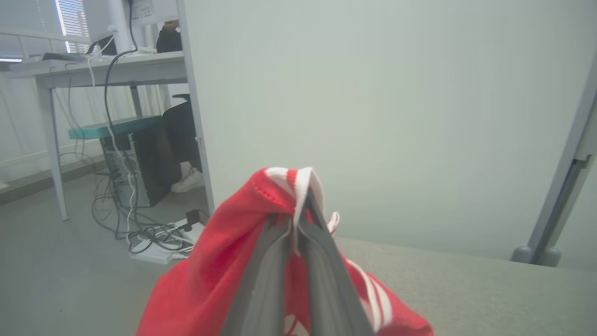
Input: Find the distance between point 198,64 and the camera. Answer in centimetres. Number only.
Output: 66.7
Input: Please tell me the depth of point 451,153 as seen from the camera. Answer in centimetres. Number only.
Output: 58.1
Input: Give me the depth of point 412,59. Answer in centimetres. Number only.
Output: 53.5
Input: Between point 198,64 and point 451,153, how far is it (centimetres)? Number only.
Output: 74.6
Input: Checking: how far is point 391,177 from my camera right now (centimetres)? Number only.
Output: 64.3
